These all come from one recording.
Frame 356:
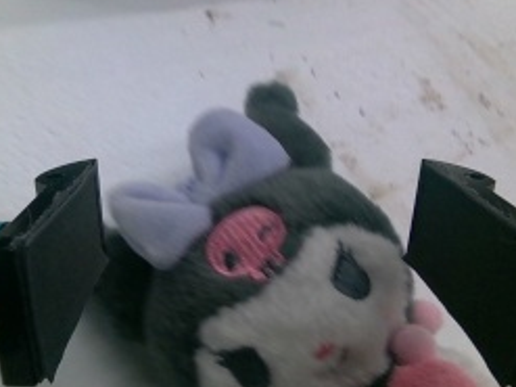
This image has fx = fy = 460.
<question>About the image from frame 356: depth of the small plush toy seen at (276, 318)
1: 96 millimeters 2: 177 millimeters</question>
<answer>1</answer>
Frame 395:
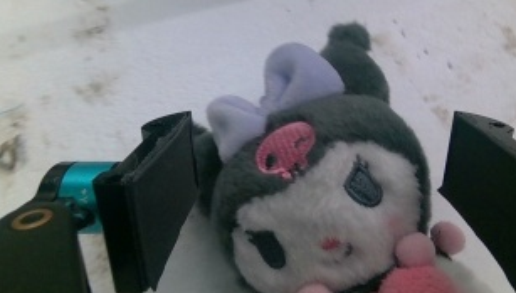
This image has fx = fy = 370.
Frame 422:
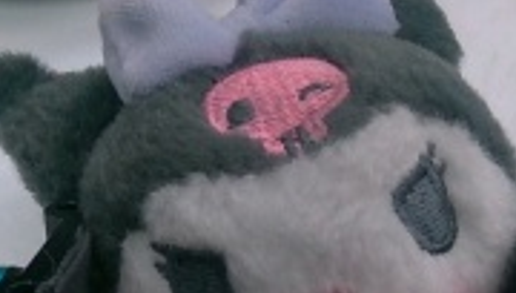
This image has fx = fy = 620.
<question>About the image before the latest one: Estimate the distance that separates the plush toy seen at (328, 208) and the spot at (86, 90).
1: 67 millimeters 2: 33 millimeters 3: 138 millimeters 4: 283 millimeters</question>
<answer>3</answer>
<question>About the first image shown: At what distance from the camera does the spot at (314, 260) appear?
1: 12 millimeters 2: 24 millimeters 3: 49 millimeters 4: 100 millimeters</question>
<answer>4</answer>
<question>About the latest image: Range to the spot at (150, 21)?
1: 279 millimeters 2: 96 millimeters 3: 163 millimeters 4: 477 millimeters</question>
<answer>2</answer>
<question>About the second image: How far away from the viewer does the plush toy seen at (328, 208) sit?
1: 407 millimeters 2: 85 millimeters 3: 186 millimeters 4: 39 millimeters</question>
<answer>2</answer>
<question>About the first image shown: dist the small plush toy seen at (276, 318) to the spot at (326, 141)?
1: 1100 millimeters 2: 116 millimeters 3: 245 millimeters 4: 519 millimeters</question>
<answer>2</answer>
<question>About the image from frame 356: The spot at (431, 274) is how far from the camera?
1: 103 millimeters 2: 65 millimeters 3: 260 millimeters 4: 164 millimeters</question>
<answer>1</answer>
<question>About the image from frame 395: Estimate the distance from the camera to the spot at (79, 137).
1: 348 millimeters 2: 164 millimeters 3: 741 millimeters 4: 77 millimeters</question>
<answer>2</answer>
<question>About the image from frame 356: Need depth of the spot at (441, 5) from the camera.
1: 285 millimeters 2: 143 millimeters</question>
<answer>1</answer>
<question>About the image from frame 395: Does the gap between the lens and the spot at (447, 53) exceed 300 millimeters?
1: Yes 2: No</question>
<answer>2</answer>
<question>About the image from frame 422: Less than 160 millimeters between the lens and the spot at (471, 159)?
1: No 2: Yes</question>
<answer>2</answer>
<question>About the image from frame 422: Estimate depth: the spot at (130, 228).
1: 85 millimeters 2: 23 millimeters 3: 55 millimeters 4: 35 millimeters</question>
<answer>1</answer>
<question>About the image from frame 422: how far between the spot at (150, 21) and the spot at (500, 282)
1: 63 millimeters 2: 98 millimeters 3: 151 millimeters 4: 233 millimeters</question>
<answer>1</answer>
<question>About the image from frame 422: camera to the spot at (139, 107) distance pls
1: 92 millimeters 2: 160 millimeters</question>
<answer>1</answer>
